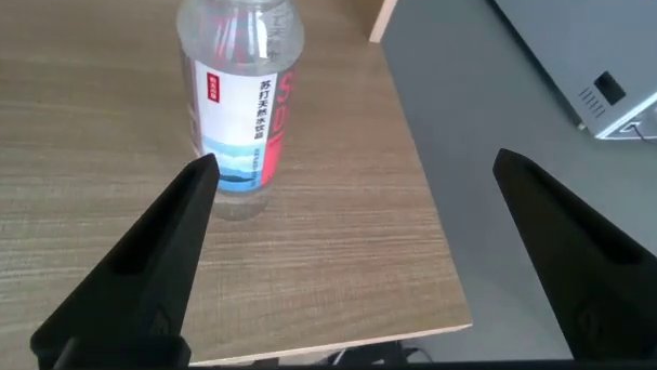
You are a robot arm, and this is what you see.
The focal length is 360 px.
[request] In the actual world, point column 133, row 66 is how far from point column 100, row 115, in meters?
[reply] Straight line: 0.062 meters.
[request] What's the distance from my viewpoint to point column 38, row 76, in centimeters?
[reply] The depth is 28.6 centimeters.
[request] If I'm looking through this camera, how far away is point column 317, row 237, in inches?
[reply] It's about 10.8 inches away.
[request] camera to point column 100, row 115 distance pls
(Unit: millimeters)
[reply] Roughly 283 millimeters.
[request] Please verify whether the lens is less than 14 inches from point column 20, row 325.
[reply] yes
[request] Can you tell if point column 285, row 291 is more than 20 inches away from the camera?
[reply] no
